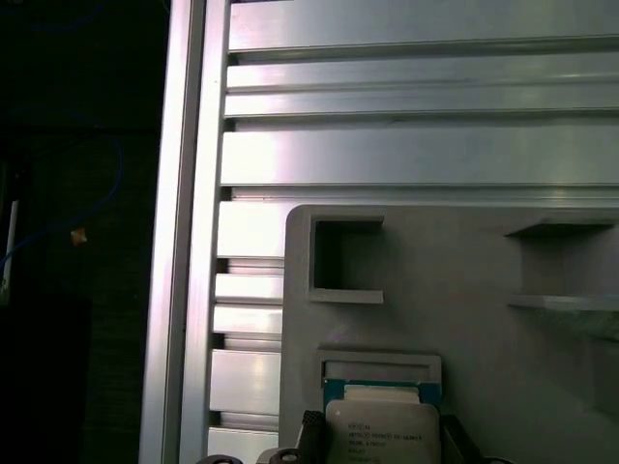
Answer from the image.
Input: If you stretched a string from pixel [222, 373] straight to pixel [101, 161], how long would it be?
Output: 45.3 in.
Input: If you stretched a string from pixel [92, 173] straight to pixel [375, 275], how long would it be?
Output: 46.8 in.
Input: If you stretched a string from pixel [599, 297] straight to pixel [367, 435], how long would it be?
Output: 4.7 in.
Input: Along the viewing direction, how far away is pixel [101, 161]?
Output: 44.9 in.
